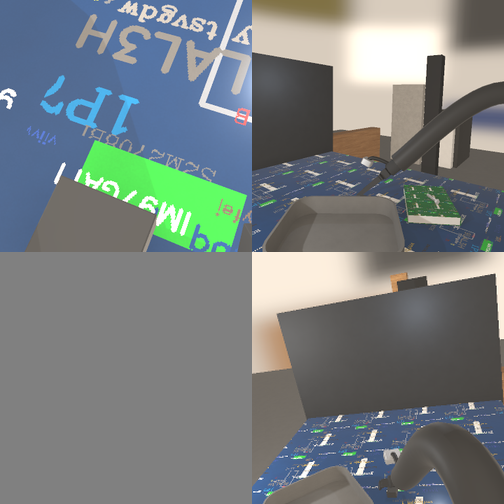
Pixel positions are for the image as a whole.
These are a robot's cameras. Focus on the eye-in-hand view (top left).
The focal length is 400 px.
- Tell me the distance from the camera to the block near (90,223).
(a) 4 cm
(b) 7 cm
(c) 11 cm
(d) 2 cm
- (c)
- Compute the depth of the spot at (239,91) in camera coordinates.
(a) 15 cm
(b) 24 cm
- (a)
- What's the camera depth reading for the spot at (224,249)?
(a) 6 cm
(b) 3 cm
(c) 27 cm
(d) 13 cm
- (d)
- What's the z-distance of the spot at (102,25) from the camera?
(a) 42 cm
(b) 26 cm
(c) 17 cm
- (c)
